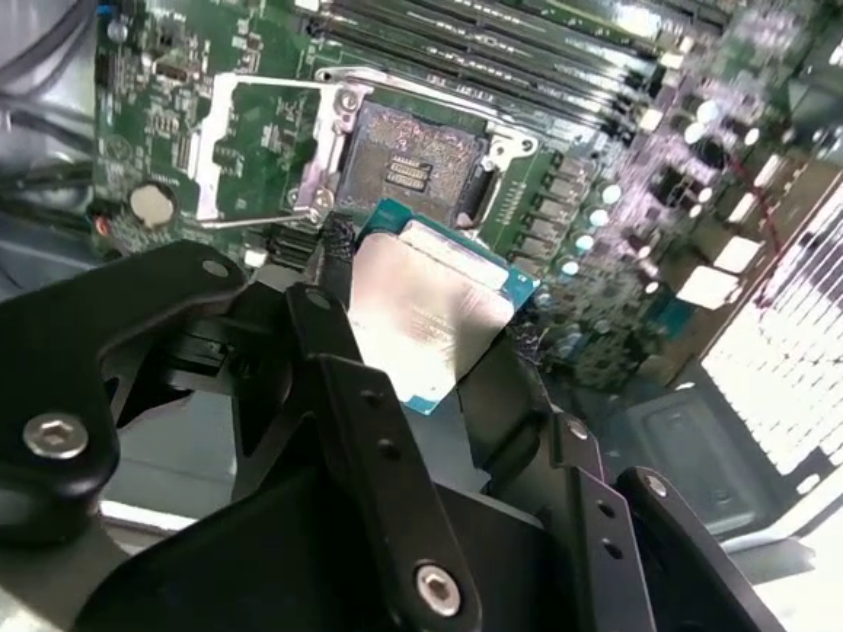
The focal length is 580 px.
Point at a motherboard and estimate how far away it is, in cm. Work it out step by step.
Pixel: (591, 137)
Endpoints: (95, 195), (766, 195)
Size in the image = 766 - 95 = 671 px
Real size ≈ 31.2 cm
Depth = focal length * real size / size in the image = 580 * 31.2 / 671 = 27.0 cm
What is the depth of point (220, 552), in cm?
6.2
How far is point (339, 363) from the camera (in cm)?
9.0
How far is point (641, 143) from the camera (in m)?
0.250
